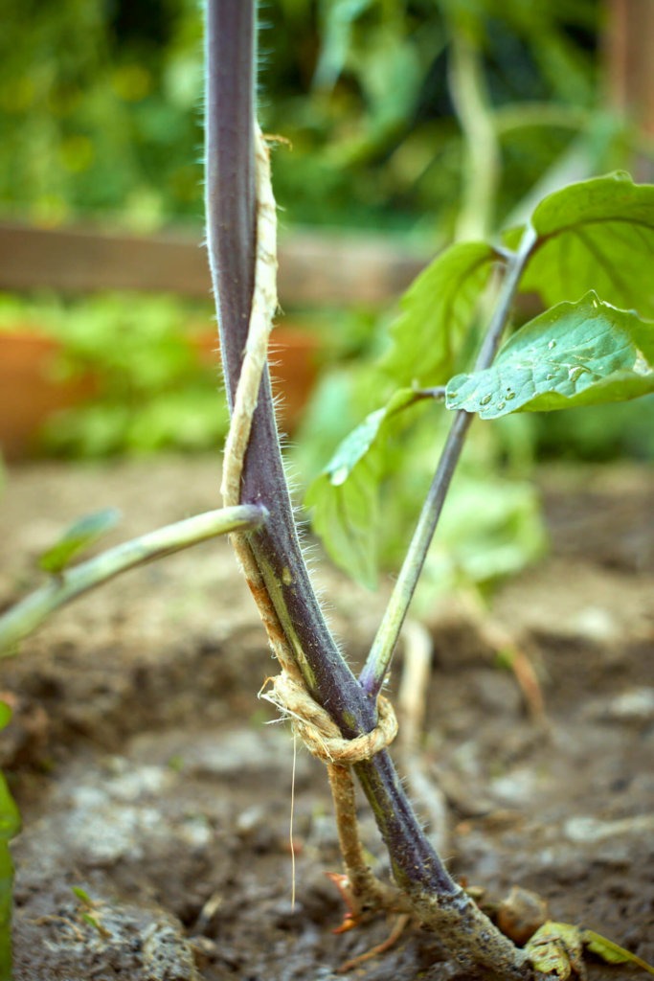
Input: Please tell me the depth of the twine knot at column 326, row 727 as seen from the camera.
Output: 268 mm
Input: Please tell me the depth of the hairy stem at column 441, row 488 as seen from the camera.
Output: 286 mm
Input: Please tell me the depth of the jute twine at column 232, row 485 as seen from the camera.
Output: 265 mm
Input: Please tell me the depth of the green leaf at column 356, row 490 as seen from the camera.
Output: 317 mm
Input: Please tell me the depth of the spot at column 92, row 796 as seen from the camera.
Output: 385 mm
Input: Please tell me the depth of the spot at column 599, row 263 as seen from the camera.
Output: 329 mm
